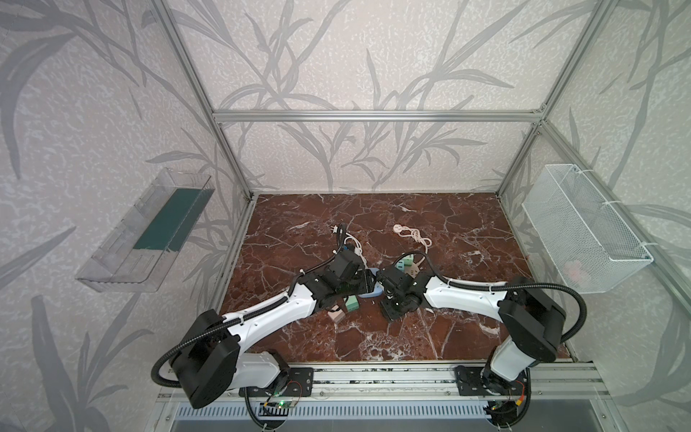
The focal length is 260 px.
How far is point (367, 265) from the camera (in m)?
0.981
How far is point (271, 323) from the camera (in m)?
0.493
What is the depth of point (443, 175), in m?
1.224
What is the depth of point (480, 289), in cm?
52.1
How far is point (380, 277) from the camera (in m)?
0.714
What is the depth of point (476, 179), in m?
1.238
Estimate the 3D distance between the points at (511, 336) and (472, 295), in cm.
9.3
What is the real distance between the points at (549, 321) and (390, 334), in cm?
48.3
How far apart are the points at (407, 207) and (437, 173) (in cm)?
21.2
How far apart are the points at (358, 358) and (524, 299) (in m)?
0.507
